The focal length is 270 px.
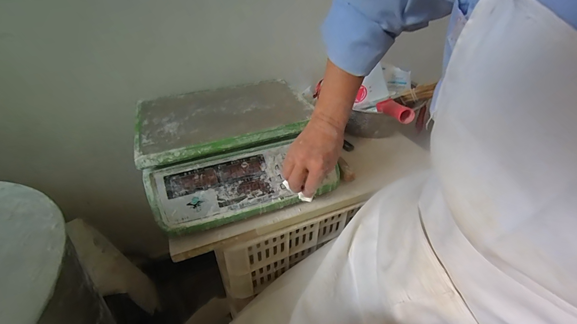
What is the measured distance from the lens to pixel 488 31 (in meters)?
0.165

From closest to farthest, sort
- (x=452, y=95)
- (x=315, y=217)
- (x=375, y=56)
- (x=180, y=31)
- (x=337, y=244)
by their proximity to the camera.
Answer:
(x=452, y=95) → (x=375, y=56) → (x=337, y=244) → (x=315, y=217) → (x=180, y=31)

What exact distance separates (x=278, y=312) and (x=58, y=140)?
595 mm

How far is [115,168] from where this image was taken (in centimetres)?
71.6

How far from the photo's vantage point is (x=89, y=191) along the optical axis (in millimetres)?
696

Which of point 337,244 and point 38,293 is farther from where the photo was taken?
point 337,244

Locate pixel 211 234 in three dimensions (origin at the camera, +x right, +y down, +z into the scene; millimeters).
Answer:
(-119, 111, 415)

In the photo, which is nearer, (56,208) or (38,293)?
(38,293)

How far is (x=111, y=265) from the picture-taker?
59.2 centimetres

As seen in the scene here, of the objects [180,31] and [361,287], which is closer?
[361,287]

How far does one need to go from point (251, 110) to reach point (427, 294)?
1.328 feet

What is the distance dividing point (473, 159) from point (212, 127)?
1.288 ft

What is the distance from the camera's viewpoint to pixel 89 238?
1.989ft

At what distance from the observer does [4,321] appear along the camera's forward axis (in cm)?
19.1

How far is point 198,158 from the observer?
0.425 metres

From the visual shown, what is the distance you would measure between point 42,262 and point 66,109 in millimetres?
455

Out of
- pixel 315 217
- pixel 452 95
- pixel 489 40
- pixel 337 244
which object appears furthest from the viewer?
pixel 315 217

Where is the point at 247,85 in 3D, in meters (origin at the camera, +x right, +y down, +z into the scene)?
(-0.093, -0.174, 0.614)

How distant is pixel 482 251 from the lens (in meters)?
0.178

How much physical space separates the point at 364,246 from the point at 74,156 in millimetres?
679

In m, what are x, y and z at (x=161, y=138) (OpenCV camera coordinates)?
(-0.207, -0.038, 0.439)

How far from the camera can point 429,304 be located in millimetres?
263

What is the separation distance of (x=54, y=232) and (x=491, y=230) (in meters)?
0.370
